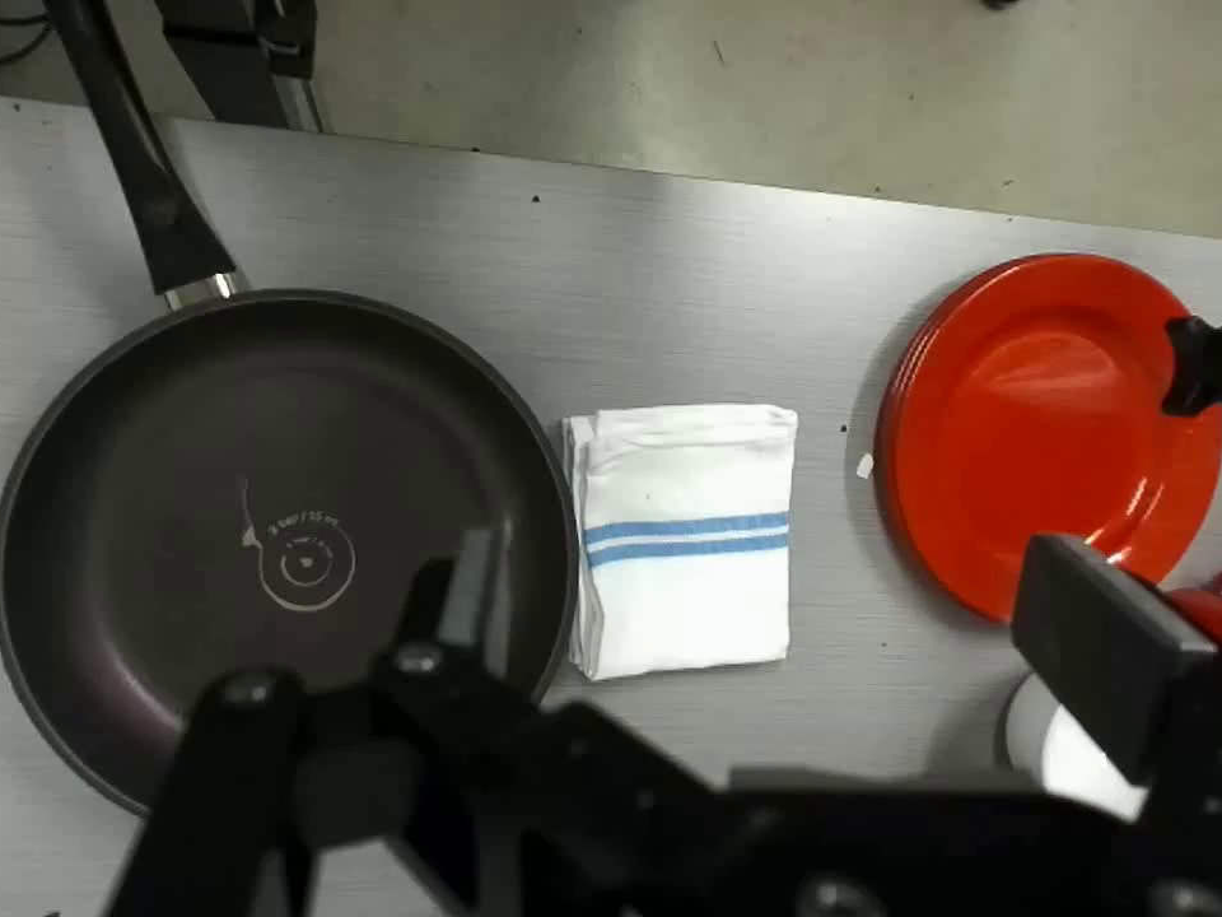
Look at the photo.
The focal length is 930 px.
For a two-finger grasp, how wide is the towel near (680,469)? 13.4 cm
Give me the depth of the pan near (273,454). 55.2 cm
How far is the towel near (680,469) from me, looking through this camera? 56.9 cm
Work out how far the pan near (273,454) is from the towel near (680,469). 24.3 cm
